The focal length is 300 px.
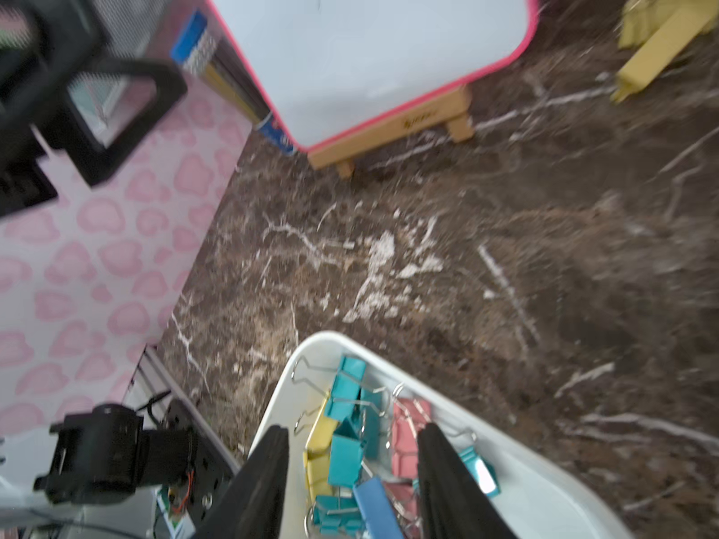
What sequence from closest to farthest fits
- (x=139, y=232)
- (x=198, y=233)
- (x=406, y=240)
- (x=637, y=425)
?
(x=637, y=425) < (x=406, y=240) < (x=139, y=232) < (x=198, y=233)

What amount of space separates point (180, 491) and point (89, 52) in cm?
46.6

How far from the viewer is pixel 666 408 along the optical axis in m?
0.173

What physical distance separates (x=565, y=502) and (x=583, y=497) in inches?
2.62

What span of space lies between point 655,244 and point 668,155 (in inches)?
2.40

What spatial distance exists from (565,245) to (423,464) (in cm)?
20.5

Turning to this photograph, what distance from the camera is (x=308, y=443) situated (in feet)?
0.898

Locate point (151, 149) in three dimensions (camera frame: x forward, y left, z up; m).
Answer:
(0.588, 0.417, 0.224)

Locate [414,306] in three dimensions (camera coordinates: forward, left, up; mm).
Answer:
(285, -51, -32)

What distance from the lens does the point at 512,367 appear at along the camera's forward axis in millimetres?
223

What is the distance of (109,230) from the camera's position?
1.835ft

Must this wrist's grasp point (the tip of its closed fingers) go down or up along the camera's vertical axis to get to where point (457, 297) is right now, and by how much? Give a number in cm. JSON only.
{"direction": "up", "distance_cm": 2.8}

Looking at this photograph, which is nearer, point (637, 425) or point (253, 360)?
point (637, 425)

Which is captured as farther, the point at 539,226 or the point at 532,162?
the point at 532,162

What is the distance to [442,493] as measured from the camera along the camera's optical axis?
7.2 centimetres

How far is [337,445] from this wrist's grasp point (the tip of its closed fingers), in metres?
0.140

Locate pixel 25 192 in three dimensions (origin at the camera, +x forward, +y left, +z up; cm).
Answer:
(14.3, 16.7, 3.6)

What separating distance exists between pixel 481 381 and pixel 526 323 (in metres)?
0.052

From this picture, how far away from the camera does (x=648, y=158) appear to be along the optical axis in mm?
218

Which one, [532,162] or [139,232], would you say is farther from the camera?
[139,232]

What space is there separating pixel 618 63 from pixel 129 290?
0.784 m

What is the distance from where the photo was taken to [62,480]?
275 millimetres

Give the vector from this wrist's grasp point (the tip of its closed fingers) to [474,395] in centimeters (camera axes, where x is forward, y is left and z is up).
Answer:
(13.6, -8.9, -3.7)

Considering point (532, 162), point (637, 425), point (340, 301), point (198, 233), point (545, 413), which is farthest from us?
point (198, 233)

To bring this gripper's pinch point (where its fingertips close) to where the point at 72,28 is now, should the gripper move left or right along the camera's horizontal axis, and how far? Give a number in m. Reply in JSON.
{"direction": "left", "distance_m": 0.069}

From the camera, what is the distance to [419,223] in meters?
0.315

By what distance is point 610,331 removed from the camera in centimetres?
19.8
